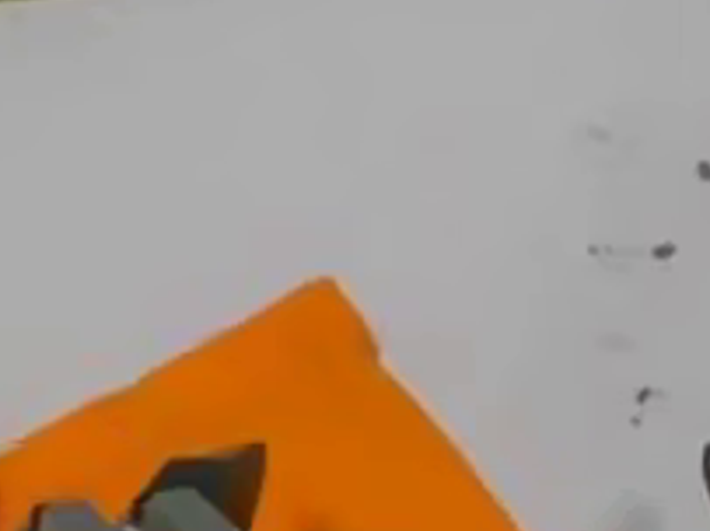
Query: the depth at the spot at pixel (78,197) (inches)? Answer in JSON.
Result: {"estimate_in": 13.2}
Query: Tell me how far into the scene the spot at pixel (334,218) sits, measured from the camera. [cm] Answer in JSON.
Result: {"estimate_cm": 31.0}
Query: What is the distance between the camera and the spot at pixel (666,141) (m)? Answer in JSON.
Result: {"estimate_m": 0.309}
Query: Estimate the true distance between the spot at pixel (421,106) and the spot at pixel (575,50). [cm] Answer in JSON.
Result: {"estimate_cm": 5.1}
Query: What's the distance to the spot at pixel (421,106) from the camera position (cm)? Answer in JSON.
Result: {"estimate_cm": 33.8}
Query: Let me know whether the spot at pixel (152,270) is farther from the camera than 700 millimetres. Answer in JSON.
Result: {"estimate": false}
